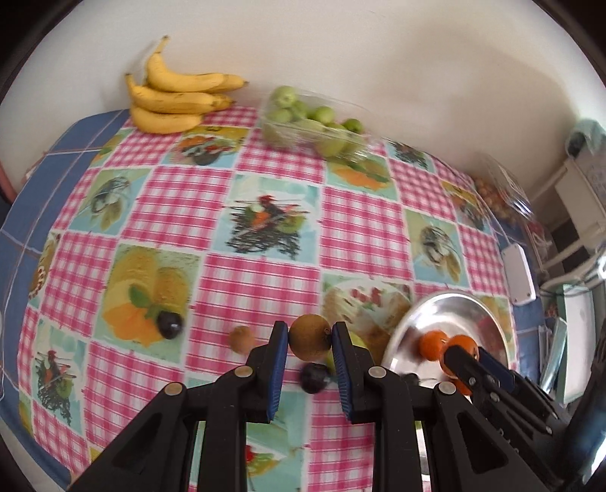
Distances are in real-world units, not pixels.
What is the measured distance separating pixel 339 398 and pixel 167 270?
0.218 m

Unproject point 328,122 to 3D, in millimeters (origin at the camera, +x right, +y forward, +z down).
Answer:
(36, 338, -243)

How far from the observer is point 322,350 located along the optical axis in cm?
11.8

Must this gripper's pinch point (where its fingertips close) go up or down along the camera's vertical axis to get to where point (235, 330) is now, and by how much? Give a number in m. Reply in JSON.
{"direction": "down", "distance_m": 0.021}

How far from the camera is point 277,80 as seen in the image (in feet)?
1.056

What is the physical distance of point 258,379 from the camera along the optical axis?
0.073m

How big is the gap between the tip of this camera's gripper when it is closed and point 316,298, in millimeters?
107

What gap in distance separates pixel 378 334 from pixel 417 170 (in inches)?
13.01

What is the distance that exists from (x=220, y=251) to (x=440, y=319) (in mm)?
275

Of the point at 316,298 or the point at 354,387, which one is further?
the point at 316,298

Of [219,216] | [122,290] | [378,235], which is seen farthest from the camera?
[378,235]

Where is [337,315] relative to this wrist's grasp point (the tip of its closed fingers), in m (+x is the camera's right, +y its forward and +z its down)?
(0.032, 0.104, 0.016)

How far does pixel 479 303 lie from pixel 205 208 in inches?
14.57

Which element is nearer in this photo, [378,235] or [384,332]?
[384,332]

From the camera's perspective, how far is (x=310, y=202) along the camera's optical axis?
11.34 inches

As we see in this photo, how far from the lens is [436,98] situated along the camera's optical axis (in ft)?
1.032

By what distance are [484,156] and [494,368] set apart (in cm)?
50.9

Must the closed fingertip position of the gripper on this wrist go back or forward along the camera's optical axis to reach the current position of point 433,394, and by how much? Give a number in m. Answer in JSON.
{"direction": "back", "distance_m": 0.069}

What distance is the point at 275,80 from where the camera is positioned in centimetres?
32.1

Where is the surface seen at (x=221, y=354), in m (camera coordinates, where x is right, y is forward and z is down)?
(-0.080, 0.195, 0.081)

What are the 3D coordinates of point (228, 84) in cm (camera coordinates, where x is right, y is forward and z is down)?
(-13.8, 29.7, -31.8)

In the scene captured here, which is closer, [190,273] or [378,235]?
[190,273]

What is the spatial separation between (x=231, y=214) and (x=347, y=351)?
222 millimetres

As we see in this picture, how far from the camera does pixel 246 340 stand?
187 millimetres

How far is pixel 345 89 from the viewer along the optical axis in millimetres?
332

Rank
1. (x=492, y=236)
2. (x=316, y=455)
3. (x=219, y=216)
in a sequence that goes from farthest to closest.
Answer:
(x=492, y=236) → (x=219, y=216) → (x=316, y=455)

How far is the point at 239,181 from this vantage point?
27.9 cm
